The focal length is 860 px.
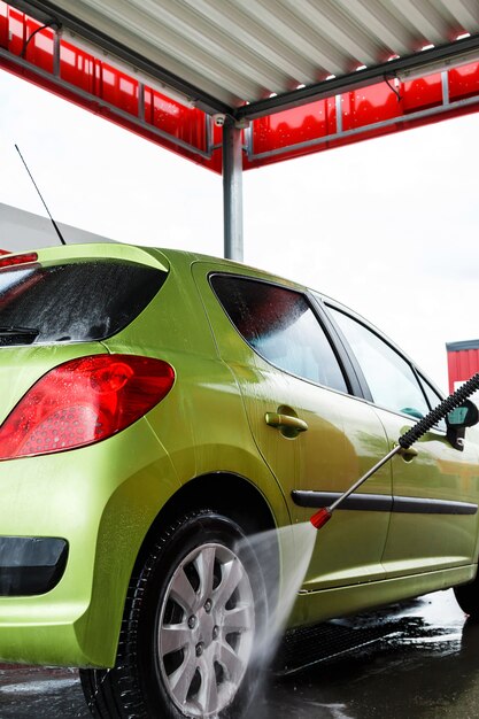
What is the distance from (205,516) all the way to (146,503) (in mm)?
283

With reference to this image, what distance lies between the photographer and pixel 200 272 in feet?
9.27

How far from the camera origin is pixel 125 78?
7.85 metres

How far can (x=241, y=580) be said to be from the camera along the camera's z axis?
250 centimetres

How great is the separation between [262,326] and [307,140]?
5.50 m

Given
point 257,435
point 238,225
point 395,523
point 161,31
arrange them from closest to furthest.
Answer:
point 257,435
point 395,523
point 161,31
point 238,225

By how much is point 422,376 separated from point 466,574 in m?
1.01

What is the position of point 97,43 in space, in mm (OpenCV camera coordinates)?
(-1103, -2450, 6672)

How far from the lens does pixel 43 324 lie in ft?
8.00

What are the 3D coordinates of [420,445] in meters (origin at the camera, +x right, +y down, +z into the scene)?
(0.79, 0.37, 3.76)

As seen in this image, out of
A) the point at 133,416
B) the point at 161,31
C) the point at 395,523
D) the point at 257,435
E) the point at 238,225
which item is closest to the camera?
the point at 133,416

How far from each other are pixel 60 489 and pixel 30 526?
0.11 meters

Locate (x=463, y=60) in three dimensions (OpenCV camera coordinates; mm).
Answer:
(1746, -2333, 6719)

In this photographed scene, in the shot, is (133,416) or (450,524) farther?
(450,524)

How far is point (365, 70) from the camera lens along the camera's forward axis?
713 centimetres

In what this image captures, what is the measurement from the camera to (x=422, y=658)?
370 centimetres

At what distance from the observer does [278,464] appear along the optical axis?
2703mm

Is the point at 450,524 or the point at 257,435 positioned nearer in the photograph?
the point at 257,435

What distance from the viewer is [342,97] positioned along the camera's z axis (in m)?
7.99

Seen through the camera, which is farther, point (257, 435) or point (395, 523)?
point (395, 523)

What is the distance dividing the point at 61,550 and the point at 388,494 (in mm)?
1727

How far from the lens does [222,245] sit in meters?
8.12

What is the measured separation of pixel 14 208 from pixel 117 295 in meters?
5.48
